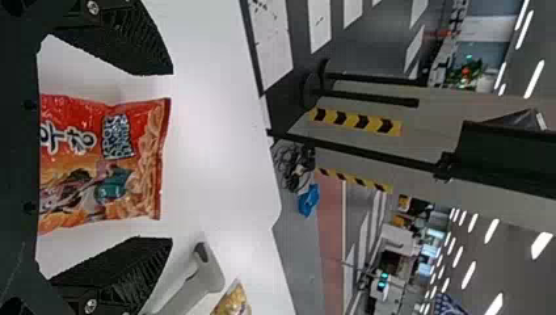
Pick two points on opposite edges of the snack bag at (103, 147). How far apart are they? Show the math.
True span ≈ 13.2 cm
Endpoints: (101, 219), (105, 105)
Span in pixels = sqrt((105 - 101)^2 + (219 - 105)^2) = 114 px
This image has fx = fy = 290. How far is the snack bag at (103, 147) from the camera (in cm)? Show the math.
Depth = focal length * true span / span in pixels = 290 * 13.2 / 114 = 33.6 cm
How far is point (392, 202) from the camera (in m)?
9.445
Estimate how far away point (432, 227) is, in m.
12.420
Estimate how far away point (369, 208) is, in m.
6.420
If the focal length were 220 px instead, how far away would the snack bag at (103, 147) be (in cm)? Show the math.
Depth = focal length * true span / span in pixels = 220 * 13.2 / 114 = 25.5 cm
